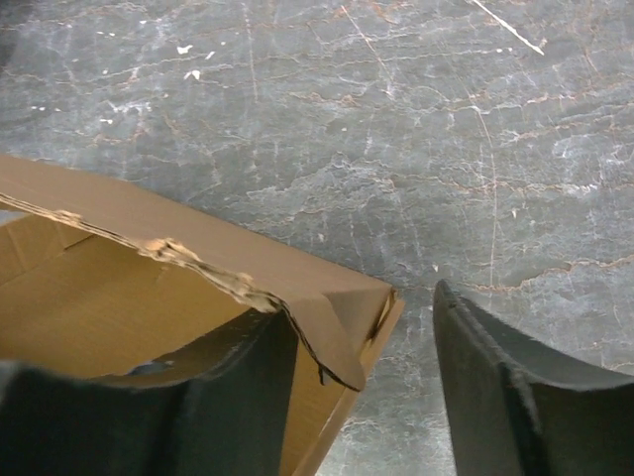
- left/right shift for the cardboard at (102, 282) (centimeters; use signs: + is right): -14.3
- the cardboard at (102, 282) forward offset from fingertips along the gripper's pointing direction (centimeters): 4.6
